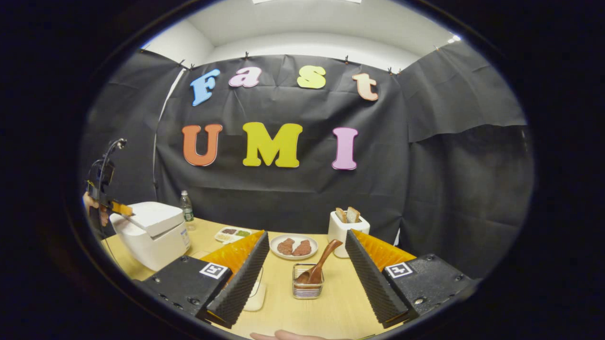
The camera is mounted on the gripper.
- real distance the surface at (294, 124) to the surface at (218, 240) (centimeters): 84.3
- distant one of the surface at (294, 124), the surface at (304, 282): surface at (294, 124)
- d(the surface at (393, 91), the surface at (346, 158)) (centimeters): 83.2
